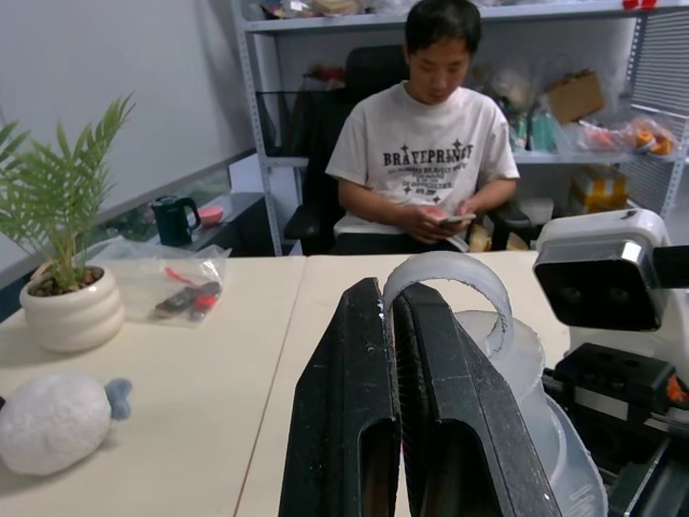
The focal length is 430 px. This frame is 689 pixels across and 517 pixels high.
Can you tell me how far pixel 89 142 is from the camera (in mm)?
446

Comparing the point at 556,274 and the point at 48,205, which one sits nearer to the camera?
the point at 556,274

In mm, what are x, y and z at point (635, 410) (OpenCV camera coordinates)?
(111, 58, 159)

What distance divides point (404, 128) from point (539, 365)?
1.131 m

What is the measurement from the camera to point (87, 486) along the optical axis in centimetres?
32.8

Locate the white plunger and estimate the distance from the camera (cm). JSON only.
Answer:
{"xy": [453, 274], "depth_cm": 9.0}

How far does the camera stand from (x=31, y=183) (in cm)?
41.8

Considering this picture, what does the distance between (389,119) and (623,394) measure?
42.93 inches

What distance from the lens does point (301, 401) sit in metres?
0.067

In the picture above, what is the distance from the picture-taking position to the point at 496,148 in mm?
1198

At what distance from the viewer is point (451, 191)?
1.215 m

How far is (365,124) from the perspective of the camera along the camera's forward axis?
118.1 centimetres

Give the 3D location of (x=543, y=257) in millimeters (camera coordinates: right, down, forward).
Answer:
(85, -1, 180)

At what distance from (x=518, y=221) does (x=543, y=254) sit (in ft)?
3.473

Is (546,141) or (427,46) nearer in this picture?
(427,46)

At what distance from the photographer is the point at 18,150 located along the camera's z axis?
0.430 meters

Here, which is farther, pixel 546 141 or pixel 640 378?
pixel 546 141

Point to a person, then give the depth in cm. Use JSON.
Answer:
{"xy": [431, 141], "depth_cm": 116.5}

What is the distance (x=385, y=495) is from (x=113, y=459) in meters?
0.372
